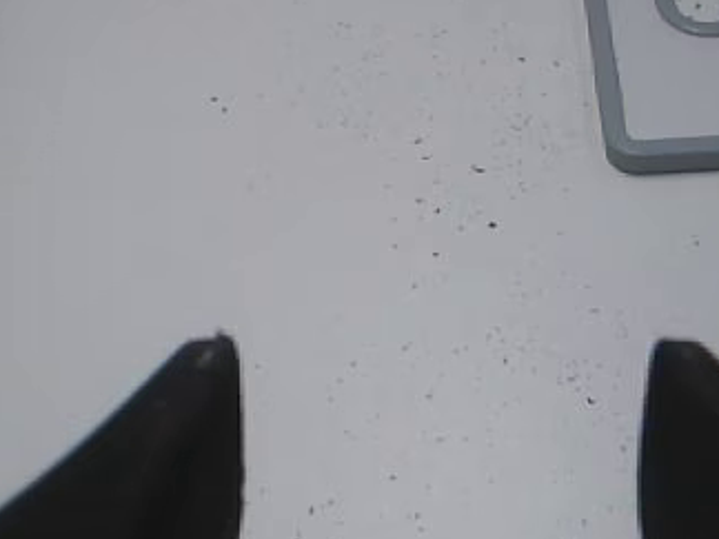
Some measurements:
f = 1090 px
Prompt: Please identify which of the spot at pixel (x=473, y=480) and the spot at pixel (x=398, y=25) is nearest the camera.
Response: The spot at pixel (x=473, y=480) is closer to the camera.

Prompt: Depth reading at the spot at pixel (x=680, y=336)?
Response: 0.357 m, roughly.

Prompt: What's the distance from my viewpoint to the spot at pixel (x=575, y=14)?
Response: It's 0.434 m away.

Prompt: What distance is the spot at pixel (x=413, y=358) from the camera at?
Response: 0.368 m or so.

Prompt: Where along the depth axis is the spot at pixel (x=504, y=280), counting from the camera?
Response: Depth: 0.377 m.

Prompt: How far does the spot at pixel (x=171, y=438) sit from the spot at pixel (x=504, y=280)?
Response: About 0.287 m.

Prompt: Guess how far the spot at pixel (x=171, y=438) is from the lens.
Response: Roughly 0.097 m from the viewpoint.

Prompt: From the spot at pixel (x=473, y=480), how far is the spot at pixel (x=680, y=336)?
Response: Looks like 0.082 m.

